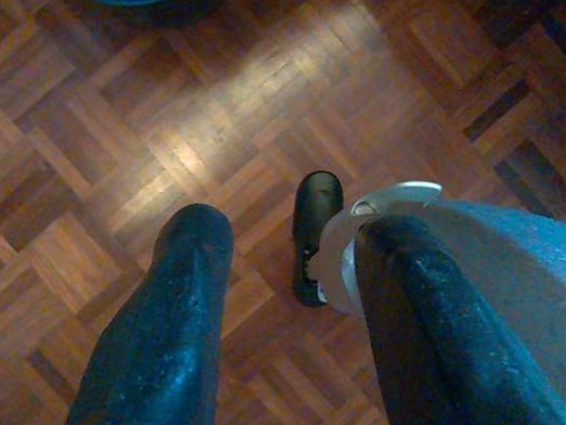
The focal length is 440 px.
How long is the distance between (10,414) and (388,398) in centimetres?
75.2

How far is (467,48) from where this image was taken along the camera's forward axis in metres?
0.654

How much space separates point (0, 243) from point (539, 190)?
81.1 centimetres

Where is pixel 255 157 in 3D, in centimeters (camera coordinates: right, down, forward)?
(-4.2, -8.1, 64.1)

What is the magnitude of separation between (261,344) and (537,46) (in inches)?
23.78

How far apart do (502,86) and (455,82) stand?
0.233 feet

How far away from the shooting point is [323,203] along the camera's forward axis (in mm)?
613

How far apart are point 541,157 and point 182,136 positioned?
53.8 centimetres

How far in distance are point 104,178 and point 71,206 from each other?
0.215ft

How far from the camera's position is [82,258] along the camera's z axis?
0.634 meters

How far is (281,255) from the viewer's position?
649mm

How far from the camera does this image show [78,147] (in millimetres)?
629

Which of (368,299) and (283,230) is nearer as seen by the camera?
(368,299)

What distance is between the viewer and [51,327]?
2.082ft

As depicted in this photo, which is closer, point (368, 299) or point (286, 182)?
point (368, 299)

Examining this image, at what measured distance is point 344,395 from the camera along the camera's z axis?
664 millimetres

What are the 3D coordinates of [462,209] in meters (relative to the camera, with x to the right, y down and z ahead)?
(0.074, -0.001, 0.185)

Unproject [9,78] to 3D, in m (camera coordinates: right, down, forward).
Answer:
(-0.404, -0.198, 0.618)

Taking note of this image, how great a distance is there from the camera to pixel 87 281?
635 millimetres

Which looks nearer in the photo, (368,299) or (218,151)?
(368,299)

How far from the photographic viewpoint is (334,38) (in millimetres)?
640
